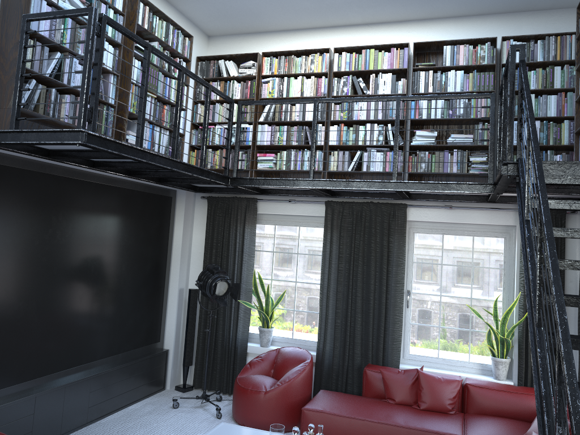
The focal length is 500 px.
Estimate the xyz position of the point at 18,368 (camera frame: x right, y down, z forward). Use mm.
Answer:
(-2232, 1406, 4124)

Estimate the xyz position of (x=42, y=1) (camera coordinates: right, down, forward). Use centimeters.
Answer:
(-185, -146, 374)

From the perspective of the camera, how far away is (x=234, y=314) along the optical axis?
6.03 m

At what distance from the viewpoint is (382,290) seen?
5.49m

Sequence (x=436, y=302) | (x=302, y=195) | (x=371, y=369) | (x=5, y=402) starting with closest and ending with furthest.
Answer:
(x=5, y=402), (x=371, y=369), (x=436, y=302), (x=302, y=195)

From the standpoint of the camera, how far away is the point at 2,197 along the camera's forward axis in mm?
3925

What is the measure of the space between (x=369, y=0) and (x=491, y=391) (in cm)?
418

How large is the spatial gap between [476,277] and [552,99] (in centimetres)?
199

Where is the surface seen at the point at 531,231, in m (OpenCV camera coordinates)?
(1.34, 0.19, 2.78)

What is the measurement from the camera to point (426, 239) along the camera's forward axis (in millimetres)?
5677

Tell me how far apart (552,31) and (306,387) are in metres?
4.54

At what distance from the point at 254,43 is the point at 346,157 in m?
2.06

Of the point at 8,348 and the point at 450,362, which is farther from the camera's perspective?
the point at 450,362

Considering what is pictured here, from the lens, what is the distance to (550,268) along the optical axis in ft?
6.56

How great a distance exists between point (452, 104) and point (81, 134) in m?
3.76

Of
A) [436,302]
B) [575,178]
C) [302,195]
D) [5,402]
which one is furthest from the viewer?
[302,195]

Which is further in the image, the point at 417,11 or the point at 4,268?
the point at 417,11

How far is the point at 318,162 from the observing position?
576 centimetres

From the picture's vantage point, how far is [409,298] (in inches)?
222

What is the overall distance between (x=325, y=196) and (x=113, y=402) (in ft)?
10.4

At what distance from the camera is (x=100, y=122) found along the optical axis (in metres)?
4.39

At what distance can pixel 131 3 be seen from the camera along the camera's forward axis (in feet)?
15.8
